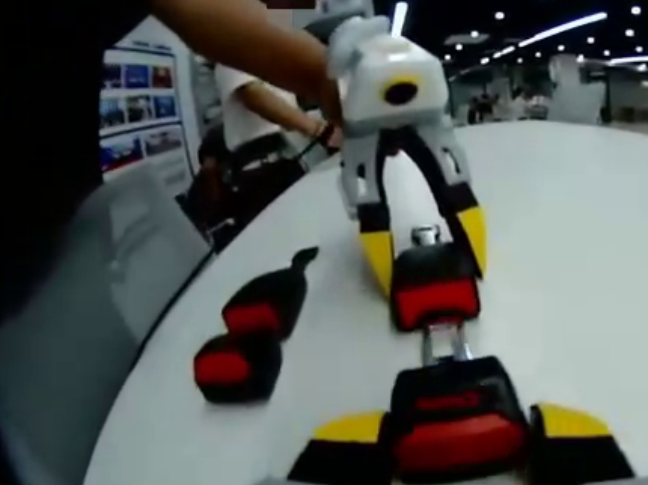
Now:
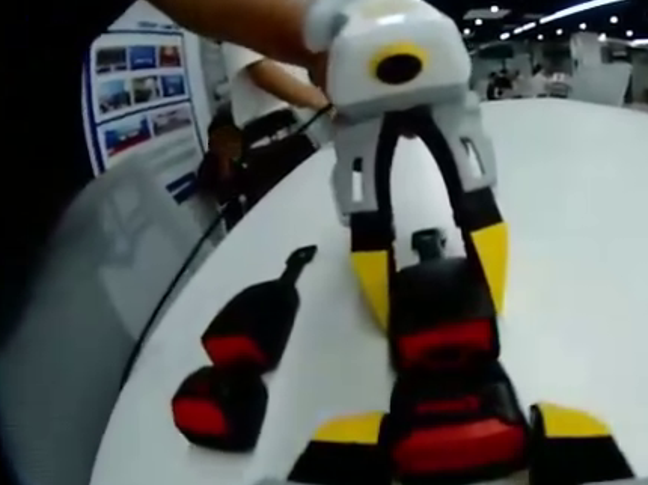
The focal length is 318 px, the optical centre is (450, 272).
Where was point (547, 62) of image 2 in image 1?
[527, 85]
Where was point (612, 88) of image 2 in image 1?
[589, 106]
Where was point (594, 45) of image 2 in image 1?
[572, 67]
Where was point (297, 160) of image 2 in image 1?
[287, 183]
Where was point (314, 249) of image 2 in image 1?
[316, 249]
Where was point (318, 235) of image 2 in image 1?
[320, 238]
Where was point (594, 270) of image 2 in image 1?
[564, 251]
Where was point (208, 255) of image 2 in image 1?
[211, 261]
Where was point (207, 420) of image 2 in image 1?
[230, 369]
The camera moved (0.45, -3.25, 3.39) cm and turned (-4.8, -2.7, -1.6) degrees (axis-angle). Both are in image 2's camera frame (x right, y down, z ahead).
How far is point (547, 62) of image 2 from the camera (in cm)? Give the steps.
Same point in image 1: (527, 85)
Lens distortion: too large to triangulate
Depth ≈ 479.7 cm
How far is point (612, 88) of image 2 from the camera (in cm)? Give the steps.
Same point in image 1: (589, 106)
Lens distortion: too large to triangulate
Depth ≈ 110.2 cm
